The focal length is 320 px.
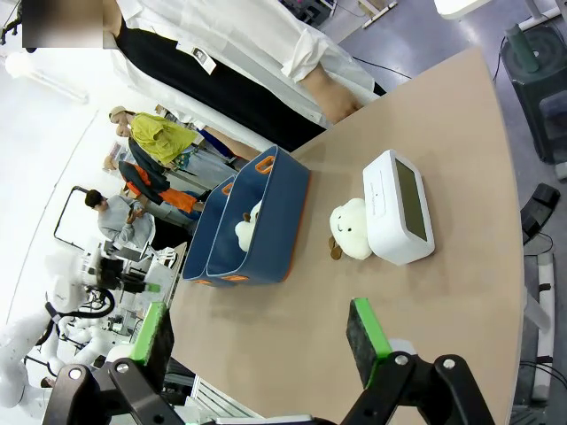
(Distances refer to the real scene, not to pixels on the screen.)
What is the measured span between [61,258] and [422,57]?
7.080 feet

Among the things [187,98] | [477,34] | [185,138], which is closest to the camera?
[187,98]

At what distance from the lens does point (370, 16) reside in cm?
248.0

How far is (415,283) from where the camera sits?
0.356 meters

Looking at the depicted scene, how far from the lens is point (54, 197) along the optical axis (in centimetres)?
375.8

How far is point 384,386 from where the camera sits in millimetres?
80

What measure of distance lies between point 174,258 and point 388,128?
2060 mm

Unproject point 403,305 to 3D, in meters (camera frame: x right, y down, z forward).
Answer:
(0.144, 0.103, 0.357)

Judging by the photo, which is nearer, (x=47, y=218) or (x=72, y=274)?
(x=72, y=274)

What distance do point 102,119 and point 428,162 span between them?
525.7 centimetres

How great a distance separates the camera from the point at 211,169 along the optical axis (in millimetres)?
3764

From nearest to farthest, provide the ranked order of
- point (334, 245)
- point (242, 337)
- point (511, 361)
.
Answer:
1. point (511, 361)
2. point (334, 245)
3. point (242, 337)

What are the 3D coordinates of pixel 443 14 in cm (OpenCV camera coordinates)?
(32.2, -41.2, 49.5)

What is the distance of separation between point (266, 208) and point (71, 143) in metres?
4.837

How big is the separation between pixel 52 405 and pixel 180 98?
29.79 inches

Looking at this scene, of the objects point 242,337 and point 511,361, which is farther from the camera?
point 242,337

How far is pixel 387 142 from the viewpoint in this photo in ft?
1.636

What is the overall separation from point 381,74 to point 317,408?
88.04 inches

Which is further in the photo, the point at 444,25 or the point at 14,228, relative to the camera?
the point at 14,228

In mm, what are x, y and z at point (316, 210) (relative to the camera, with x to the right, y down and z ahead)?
(61, -16, 598)

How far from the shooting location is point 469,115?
1.206 ft

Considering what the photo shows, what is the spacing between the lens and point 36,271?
3.383 m

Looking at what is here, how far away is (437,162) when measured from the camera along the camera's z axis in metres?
0.394
